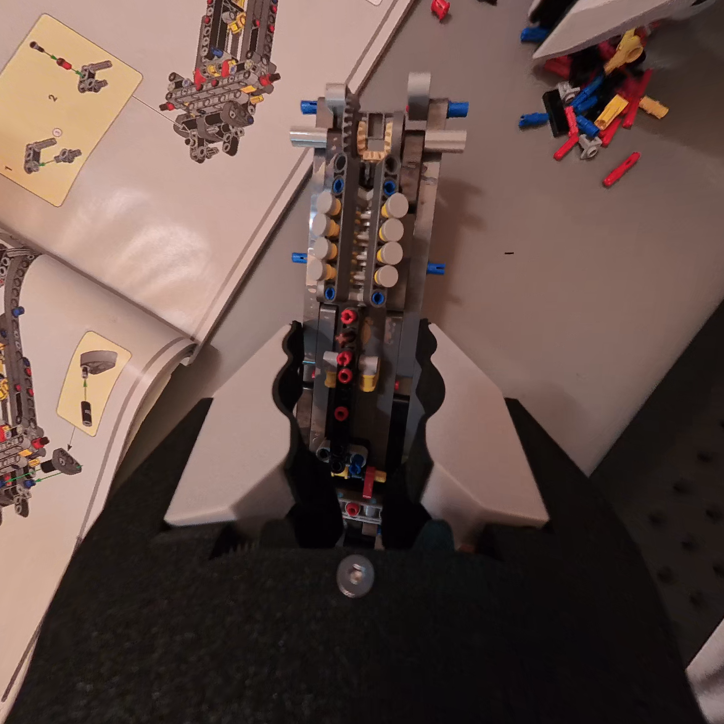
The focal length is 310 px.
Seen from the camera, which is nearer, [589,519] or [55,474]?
[589,519]

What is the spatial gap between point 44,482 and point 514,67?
1.118 feet

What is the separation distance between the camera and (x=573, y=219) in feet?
0.590

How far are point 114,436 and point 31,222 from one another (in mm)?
123

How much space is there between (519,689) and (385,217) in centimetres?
12.5

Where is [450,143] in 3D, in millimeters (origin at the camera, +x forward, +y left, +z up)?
(121, -35, 86)

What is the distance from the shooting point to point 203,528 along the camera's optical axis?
6.0 cm

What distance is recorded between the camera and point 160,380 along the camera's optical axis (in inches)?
5.95

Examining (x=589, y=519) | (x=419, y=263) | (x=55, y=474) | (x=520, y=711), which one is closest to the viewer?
(x=520, y=711)

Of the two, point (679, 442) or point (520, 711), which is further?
point (679, 442)

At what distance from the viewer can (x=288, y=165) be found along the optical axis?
0.168m

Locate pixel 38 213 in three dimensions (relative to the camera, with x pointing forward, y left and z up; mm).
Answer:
(161, 170, 78)

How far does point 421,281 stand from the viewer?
0.451 ft

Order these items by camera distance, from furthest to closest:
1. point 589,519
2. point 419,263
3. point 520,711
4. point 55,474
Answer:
point 55,474 > point 419,263 > point 589,519 > point 520,711

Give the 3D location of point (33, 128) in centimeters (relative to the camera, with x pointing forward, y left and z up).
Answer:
(15.9, 17.1, 12.1)

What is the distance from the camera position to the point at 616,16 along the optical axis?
0.137m

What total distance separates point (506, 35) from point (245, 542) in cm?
27.0

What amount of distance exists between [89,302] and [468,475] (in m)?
0.182

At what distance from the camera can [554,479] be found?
2.75 inches

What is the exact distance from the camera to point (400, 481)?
0.474 feet

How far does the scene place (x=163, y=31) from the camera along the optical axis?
0.533 feet

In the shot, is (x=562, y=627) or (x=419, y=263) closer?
(x=562, y=627)

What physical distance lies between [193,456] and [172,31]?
0.225 meters
